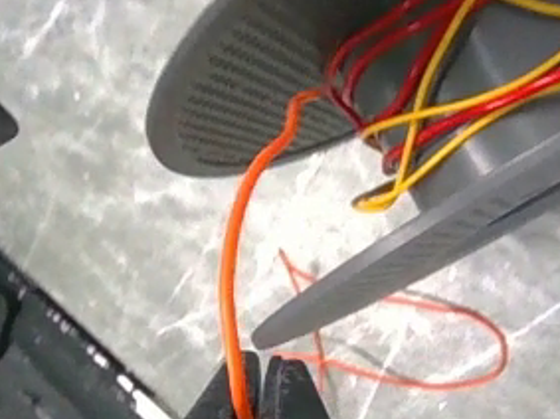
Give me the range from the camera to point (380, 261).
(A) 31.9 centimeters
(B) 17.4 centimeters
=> (B)
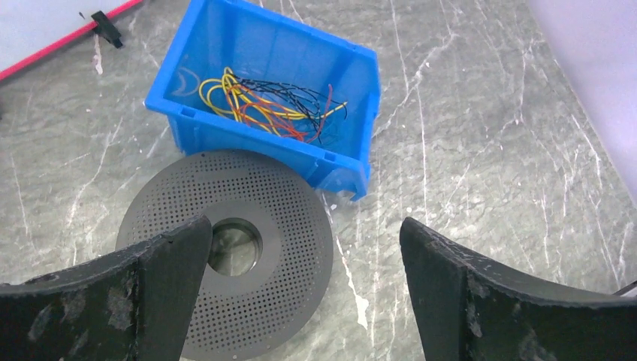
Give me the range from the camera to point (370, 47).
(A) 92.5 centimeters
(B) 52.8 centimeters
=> (B)
